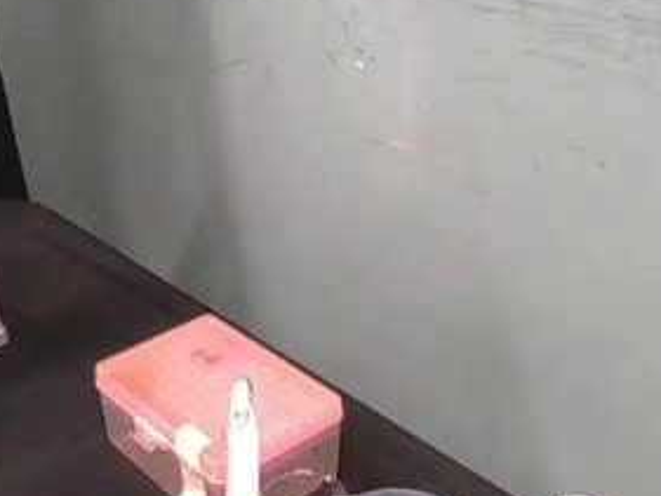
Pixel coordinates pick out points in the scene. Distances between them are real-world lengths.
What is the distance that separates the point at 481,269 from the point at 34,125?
872 millimetres

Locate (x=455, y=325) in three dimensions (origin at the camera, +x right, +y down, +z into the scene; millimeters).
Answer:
(111, 73, 874)

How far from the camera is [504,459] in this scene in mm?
885

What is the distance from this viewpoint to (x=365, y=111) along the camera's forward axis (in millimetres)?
870

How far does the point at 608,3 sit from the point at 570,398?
316 millimetres

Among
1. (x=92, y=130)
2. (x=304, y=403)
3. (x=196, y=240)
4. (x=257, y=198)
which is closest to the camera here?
(x=304, y=403)

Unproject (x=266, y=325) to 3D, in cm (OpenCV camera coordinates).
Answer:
(-7.8, 9.4, 111.9)

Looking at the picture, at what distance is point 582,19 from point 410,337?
0.36 meters

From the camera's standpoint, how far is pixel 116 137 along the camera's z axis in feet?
4.09

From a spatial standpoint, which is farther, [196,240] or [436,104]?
[196,240]

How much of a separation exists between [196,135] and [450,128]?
1.284 ft

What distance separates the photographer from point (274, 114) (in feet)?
3.20

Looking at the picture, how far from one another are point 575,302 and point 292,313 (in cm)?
38.8

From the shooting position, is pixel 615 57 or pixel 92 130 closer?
pixel 615 57

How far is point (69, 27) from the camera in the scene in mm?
1236

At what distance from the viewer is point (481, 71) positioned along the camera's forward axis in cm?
76.0

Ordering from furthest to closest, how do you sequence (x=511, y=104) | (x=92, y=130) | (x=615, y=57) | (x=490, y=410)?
(x=92, y=130) > (x=490, y=410) > (x=511, y=104) > (x=615, y=57)

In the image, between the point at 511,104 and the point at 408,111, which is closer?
the point at 511,104

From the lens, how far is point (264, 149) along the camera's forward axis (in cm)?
100.6

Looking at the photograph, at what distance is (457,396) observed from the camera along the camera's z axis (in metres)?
0.91

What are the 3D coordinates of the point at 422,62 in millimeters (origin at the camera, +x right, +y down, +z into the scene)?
(71, -150, 800)

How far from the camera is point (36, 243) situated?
0.75 metres

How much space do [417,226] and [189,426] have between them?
1.473 feet
